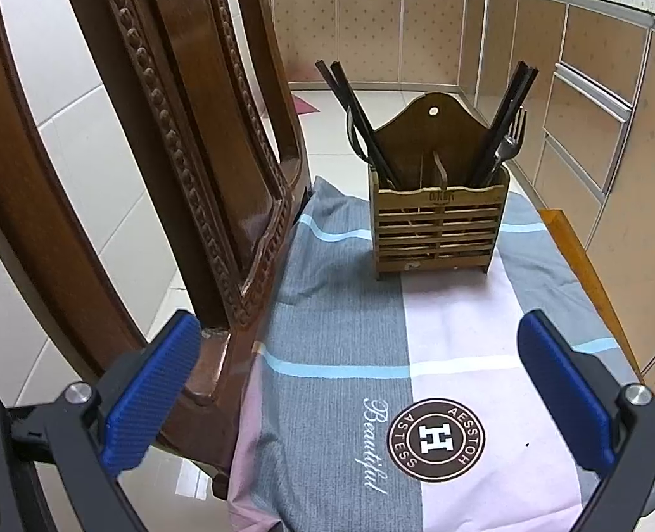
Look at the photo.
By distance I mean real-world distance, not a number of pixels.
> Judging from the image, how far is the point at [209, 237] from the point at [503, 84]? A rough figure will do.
1578 millimeters
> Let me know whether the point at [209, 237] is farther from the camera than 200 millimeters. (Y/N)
Y
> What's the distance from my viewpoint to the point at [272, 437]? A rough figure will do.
286 millimeters
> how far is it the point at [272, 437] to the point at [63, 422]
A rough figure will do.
245 millimeters
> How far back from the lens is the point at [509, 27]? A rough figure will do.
1229 millimeters
